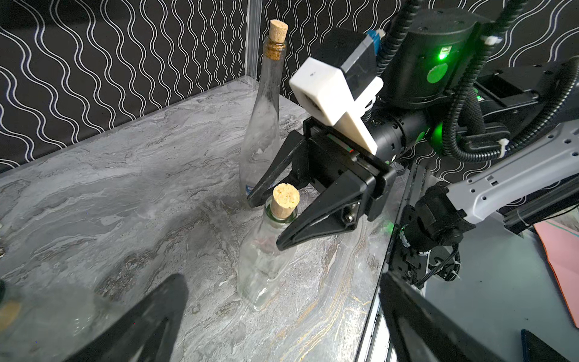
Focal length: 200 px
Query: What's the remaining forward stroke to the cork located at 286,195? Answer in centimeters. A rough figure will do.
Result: 7 centimeters
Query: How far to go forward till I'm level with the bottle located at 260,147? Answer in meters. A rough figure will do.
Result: 0.26 meters
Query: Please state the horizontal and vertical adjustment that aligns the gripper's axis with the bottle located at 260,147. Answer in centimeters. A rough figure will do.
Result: left 4 centimeters; down 3 centimeters
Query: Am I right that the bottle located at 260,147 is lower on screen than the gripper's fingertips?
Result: no
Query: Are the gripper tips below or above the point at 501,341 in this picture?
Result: above
